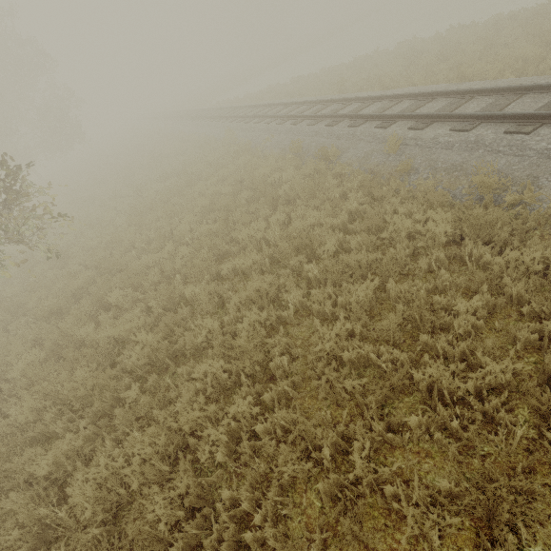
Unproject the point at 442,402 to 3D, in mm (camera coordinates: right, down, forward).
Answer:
(1968, 1492, 3623)

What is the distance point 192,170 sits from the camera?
14.0m

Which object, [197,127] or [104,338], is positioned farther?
[197,127]

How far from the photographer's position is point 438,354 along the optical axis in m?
4.04

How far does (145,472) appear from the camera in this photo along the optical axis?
385 centimetres

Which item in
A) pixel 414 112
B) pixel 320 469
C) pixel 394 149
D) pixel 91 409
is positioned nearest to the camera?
pixel 320 469

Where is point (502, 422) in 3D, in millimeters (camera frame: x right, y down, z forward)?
(2286, 1470, 3086)

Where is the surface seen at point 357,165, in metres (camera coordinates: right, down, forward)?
(2.24, -3.03, 8.29)

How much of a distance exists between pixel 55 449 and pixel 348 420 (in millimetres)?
4154

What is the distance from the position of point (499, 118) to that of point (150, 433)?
892 centimetres

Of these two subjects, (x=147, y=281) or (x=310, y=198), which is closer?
(x=147, y=281)

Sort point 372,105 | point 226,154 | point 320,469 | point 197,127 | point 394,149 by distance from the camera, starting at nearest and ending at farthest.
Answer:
1. point 320,469
2. point 394,149
3. point 372,105
4. point 226,154
5. point 197,127

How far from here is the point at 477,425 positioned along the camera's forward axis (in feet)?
10.9

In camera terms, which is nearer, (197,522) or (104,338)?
(197,522)

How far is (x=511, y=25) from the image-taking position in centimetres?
1279

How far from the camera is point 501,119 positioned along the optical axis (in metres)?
6.60

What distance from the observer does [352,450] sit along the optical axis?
349 cm

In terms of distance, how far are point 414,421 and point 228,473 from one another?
2.35 m

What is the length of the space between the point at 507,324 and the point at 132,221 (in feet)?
36.5

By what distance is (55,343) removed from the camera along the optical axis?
6.89 meters

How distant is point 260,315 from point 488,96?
842cm

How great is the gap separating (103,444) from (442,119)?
994cm

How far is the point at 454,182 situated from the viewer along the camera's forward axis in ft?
20.0
